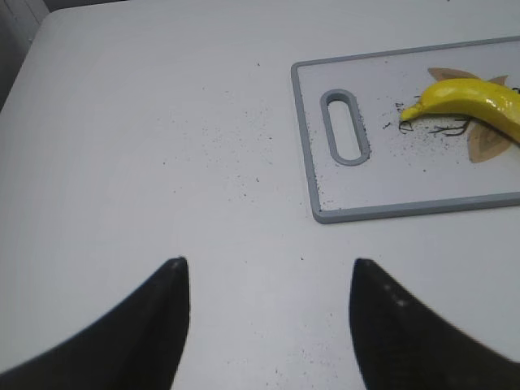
**how do i move the hand so it points straight at the banana at column 484, row 101, left/right and up/down**
Go 21.6 cm right and 0.9 cm up.

**Give me the range from the camera to the banana at column 484, row 101.**
Somewhere near 39.9 cm.

